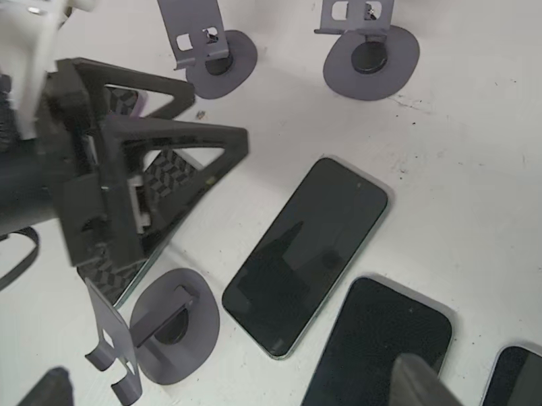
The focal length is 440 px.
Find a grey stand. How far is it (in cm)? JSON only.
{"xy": [371, 62], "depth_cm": 41.4}
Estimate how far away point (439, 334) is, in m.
0.291
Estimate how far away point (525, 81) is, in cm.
35.6
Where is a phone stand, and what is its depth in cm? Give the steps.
Position in the image: (164, 346)
Edges: (97, 345), (219, 328)
Size in the image = √((219 − 97)² + (345 − 328)²) = 123 px
Actual size ≈ 9.8 cm
Depth = focal length × actual size ÷ size in the image = 440 × 9.8 ÷ 123 = 35.1 cm
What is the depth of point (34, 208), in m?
0.218
